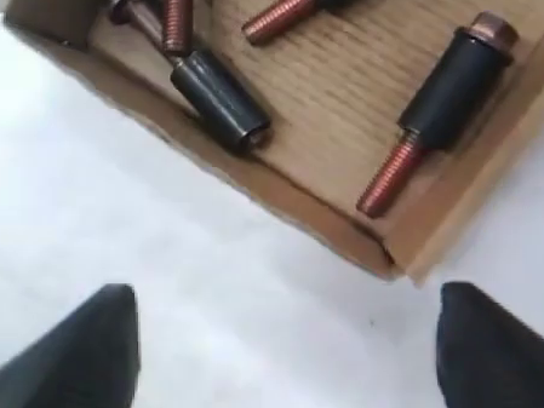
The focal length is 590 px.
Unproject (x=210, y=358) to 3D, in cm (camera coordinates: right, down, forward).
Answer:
(-2.2, 5.6, 22.3)

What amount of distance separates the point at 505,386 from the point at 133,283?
16.1 cm

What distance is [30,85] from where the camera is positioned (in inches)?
8.98

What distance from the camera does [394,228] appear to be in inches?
8.08

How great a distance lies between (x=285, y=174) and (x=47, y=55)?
0.087 meters

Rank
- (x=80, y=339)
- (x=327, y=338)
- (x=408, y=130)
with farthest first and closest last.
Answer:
(x=327, y=338) > (x=408, y=130) > (x=80, y=339)

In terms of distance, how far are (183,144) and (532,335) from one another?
0.120 m

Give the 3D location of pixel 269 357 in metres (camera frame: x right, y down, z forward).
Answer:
(-0.001, 0.055, 0.219)

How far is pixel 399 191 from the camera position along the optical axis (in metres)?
0.202

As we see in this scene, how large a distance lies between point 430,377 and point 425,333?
0.015 metres

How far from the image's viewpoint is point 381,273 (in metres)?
0.175

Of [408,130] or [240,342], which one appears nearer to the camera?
[408,130]

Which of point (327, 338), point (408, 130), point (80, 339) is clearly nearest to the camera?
point (80, 339)

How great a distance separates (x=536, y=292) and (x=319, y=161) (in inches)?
3.38

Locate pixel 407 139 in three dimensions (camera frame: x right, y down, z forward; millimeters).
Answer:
(45, -21, 193)

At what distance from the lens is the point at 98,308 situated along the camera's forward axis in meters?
0.104

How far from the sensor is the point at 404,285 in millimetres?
210

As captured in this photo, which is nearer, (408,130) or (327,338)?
(408,130)

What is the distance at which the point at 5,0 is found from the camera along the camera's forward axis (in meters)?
0.183

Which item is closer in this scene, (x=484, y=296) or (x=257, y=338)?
(x=484, y=296)

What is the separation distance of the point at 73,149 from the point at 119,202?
2.7cm

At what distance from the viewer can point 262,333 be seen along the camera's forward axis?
0.719 feet

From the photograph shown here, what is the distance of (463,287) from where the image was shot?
112 millimetres
